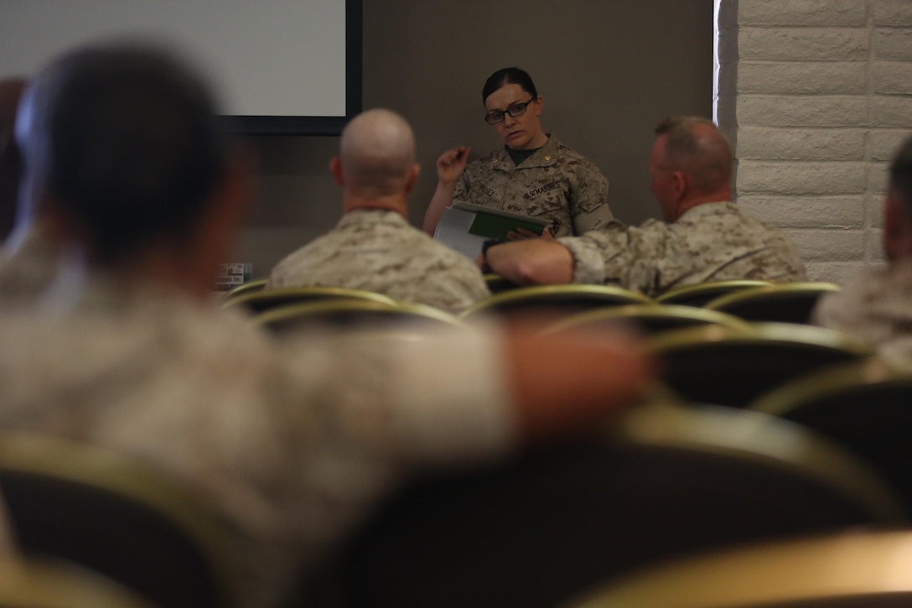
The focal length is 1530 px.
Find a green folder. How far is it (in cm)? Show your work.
Position in the image: (499, 220)
Endpoints: (453, 207), (545, 227)
Size in pixels = sqrt((545 - 453)^2 + (227 - 207)^2) = 94 px
Real size: about 25.2 cm
Depth = focal length * real size / size in pixels = 1530 * 25.2 / 94 = 410.2 cm
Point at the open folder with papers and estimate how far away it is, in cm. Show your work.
Position in the image: (479, 226)
Endpoints: (434, 231), (548, 220)
Size in pixels = sqrt((548 - 434)^2 + (231 - 220)^2) = 115 px
Real size: about 31.1 cm
Depth = focal length * real size / size in pixels = 1530 * 31.1 / 115 = 413.8 cm
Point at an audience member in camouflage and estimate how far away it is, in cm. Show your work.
Position in the image: (672, 240)
Endpoints: (494, 270), (776, 229)
Size in pixels = sqrt((776 - 494)^2 + (270 - 229)^2) = 285 px
Real size: about 65.1 cm
Depth = focal length * real size / size in pixels = 1530 * 65.1 / 285 = 349.5 cm
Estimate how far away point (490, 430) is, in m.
1.719
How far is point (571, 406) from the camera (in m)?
1.722
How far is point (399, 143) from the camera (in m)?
3.458
